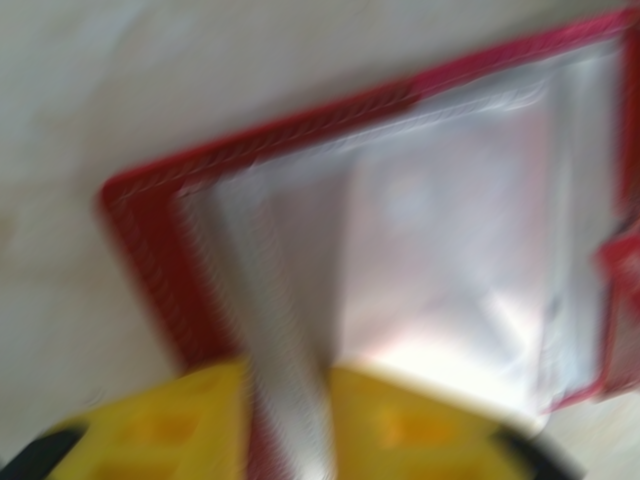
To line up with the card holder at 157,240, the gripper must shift left.
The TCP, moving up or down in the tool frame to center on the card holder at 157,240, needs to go three centimetres up.
